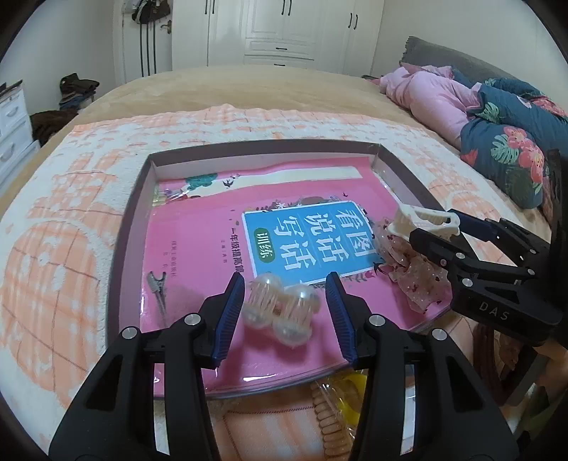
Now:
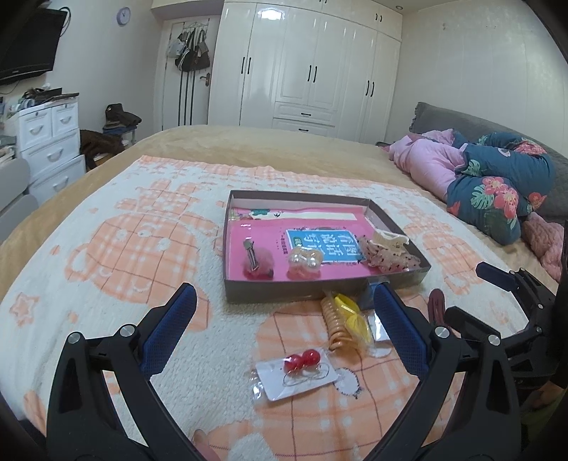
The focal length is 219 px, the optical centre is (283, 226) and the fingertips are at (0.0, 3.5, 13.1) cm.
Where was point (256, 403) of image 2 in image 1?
out of view
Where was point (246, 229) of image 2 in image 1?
[172, 224]
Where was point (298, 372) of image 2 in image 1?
out of view
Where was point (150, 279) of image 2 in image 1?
[50, 348]
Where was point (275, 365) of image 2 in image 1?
out of view
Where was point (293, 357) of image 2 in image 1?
out of view
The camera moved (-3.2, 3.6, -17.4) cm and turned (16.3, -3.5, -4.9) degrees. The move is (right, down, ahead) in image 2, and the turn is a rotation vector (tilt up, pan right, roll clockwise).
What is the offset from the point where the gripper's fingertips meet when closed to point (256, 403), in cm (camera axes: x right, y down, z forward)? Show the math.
In image 1: out of view, so can't triangulate
Estimated depth ≈ 13.6 cm
Right of the camera ≈ -2.3 cm
Down from the camera ≈ 14.7 cm
Offset = (right, down, depth) − fingertips = (-2.3, 14.7, 13.6) − (0.0, 3.5, 13.1) = (-2.3, 11.2, 0.5) cm
Between the fingers? no
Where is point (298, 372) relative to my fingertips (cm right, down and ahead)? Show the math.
In image 1: out of view, so can't triangulate
Estimated depth ≈ 16.0 cm
Right of the camera ≈ 1.3 cm
Down from the camera ≈ 12.8 cm
Offset = (right, down, depth) − fingertips = (1.3, 12.8, 16.0) − (0.0, 3.5, 13.1) = (1.3, 9.3, 2.9) cm
Between the fingers? no
